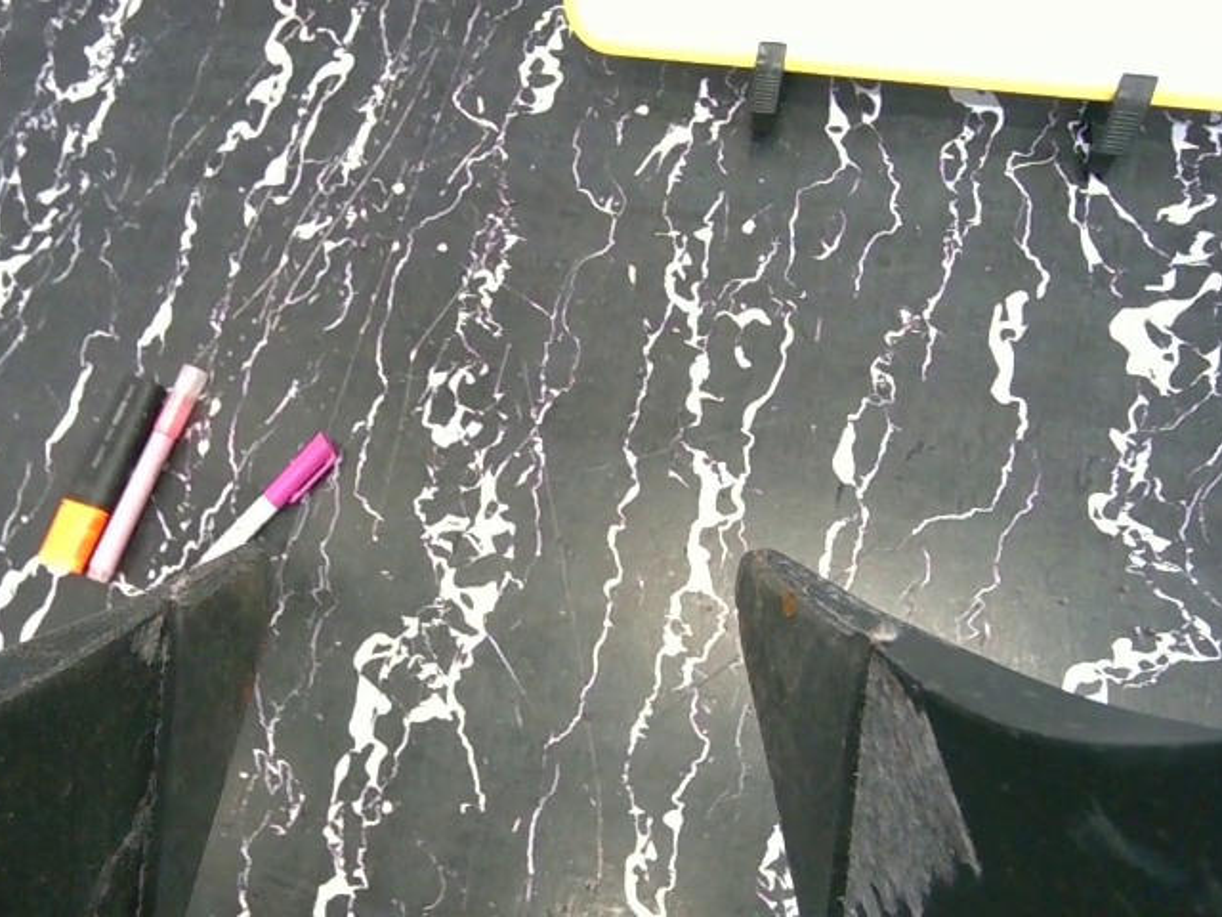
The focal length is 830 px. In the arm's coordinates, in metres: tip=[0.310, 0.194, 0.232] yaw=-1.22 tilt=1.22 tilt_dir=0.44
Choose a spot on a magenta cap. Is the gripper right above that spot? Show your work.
Magenta cap: at (319, 457)
Going straight down, the gripper lands at: (653, 674)
Offset right in the image ≈ -0.156 m
Offset up in the image ≈ 0.107 m
Image right, in the arm's axes = (cos(yaw), sin(yaw)) = (cos(-1.22), sin(-1.22)) = (0.344, -0.939)
Image up, in the arm's axes = (-sin(yaw), cos(yaw)) = (0.939, 0.344)
Move = offset right * image right + offset up * image up = -0.156 * (0.344, -0.939) + 0.107 * (0.939, 0.344) = (0.047, 0.183) m
Target = tip + move = (0.310, 0.194) + (0.047, 0.183) = (0.357, 0.377) m
Distance to move = sqrt(0.047^2 + 0.183^2) = 0.189 m
Lined up (within 0.02 m)? 0.189 >= 0.02, so no
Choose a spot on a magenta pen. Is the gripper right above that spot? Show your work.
Magenta pen: at (189, 377)
Going straight down, the gripper lands at: (653, 674)
Offset right in the image ≈ -0.234 m
Offset up in the image ≈ 0.159 m
Image right, in the arm's axes = (cos(yaw), sin(yaw)) = (cos(-1.22), sin(-1.22)) = (0.344, -0.939)
Image up, in the arm's axes = (-sin(yaw), cos(yaw)) = (0.939, 0.344)
Move = offset right * image right + offset up * image up = -0.234 * (0.344, -0.939) + 0.159 * (0.939, 0.344) = (0.069, 0.274) m
Target = tip + move = (0.310, 0.194) + (0.069, 0.274) = (0.379, 0.468) m
Distance to move = sqrt(0.069^2 + 0.274^2) = 0.283 m
Lined up (within 0.02 m)? 0.283 >= 0.02, so no
